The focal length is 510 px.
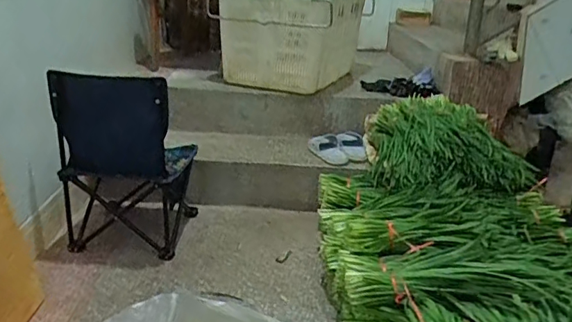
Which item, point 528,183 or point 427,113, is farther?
point 427,113

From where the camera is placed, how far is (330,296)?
1330 mm

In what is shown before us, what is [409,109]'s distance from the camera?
1875mm

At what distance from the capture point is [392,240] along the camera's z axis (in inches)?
49.32

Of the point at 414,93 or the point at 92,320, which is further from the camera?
the point at 414,93

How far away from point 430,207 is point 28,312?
1071 millimetres

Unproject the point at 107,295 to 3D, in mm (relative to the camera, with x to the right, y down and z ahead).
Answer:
(-473, 357, 1356)

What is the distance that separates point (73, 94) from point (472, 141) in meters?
1.21

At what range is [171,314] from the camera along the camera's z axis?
32.45 inches

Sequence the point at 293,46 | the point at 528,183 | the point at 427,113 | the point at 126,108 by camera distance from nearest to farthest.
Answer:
the point at 126,108 < the point at 528,183 < the point at 427,113 < the point at 293,46

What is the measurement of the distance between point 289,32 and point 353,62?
53.0cm

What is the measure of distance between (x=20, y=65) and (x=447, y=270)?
1.23 metres

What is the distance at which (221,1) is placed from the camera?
227.2cm

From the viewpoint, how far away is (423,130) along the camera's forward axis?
1.69m

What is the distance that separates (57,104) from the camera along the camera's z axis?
146.6cm

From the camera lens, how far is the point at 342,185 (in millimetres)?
1703

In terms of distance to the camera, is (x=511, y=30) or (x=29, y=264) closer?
(x=29, y=264)

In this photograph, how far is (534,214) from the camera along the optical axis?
58.06 inches

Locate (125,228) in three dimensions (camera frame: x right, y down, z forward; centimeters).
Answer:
(-48.1, 20.4, 153.4)

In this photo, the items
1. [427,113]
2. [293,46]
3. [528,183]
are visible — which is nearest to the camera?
[528,183]

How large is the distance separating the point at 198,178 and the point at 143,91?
558mm

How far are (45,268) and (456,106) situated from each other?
55.81 inches

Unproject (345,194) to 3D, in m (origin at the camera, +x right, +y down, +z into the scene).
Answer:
(0.190, 0.108, 1.632)
